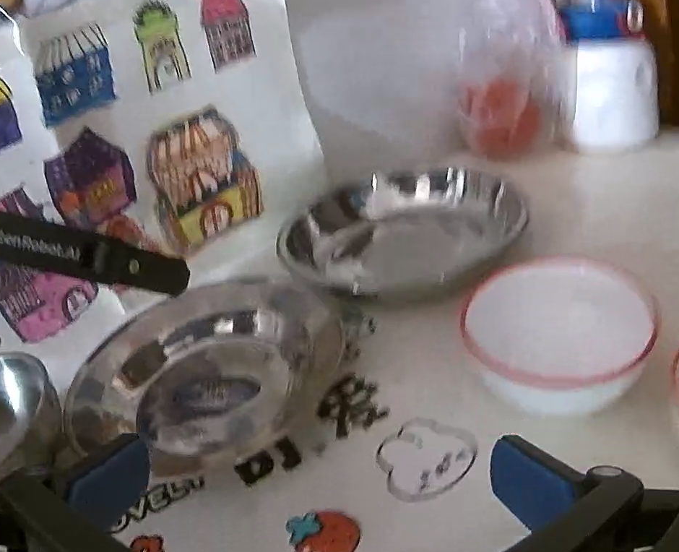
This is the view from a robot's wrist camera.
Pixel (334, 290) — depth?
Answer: 31.0 cm.
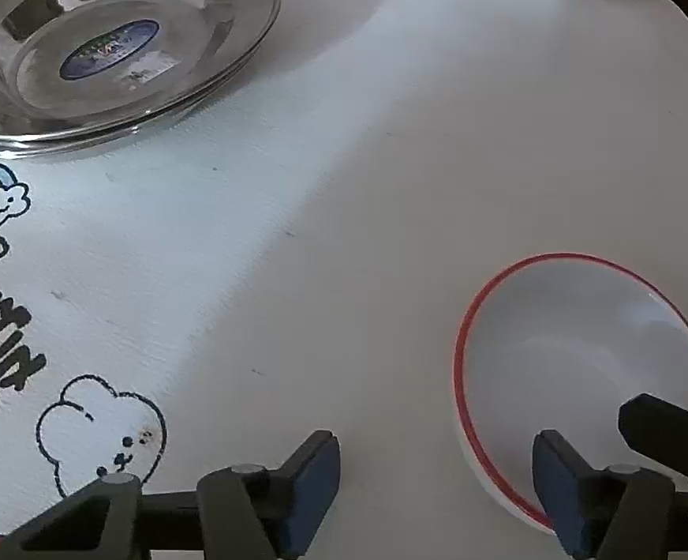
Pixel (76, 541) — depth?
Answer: 8.1 cm.
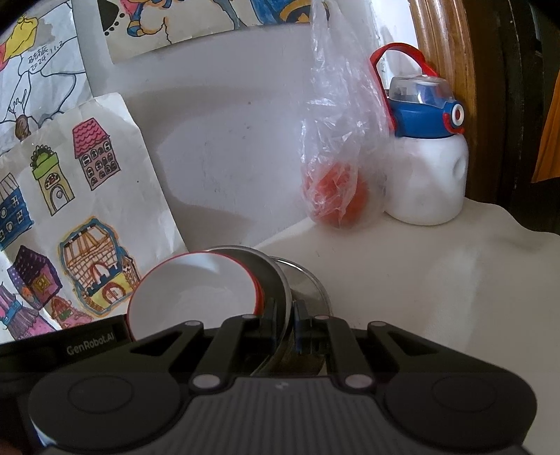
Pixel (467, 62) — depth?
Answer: 19.1 cm.
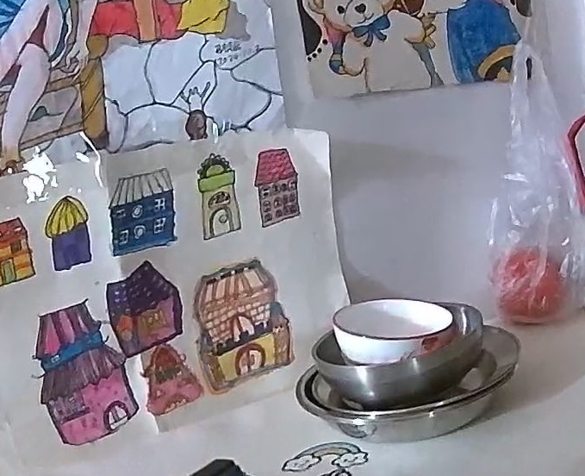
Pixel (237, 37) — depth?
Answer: 51.9 cm.
